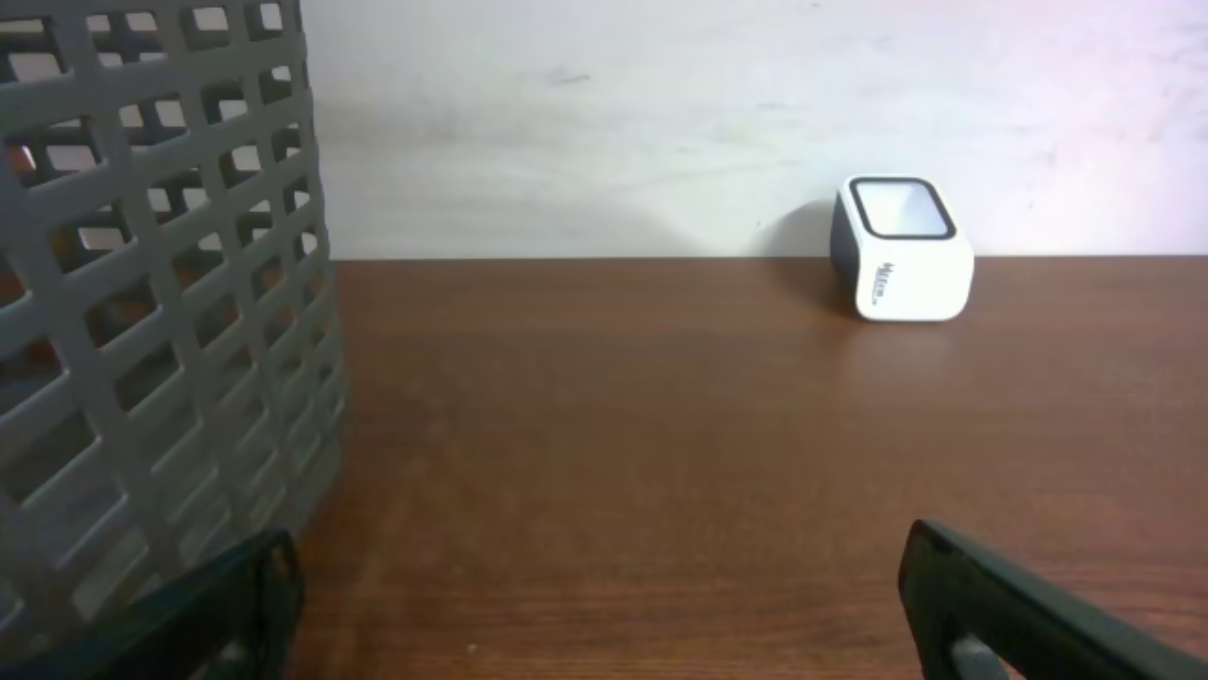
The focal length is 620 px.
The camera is 25 cm above the table.
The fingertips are 17 cm off the table.
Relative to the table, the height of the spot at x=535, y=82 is 17 cm.
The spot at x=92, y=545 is 11 cm above the table.
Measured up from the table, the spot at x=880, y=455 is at 0 cm.
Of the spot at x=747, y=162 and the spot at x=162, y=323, the spot at x=747, y=162 is lower.
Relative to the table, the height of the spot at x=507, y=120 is 14 cm.
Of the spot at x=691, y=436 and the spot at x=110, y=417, the spot at x=110, y=417 is higher.
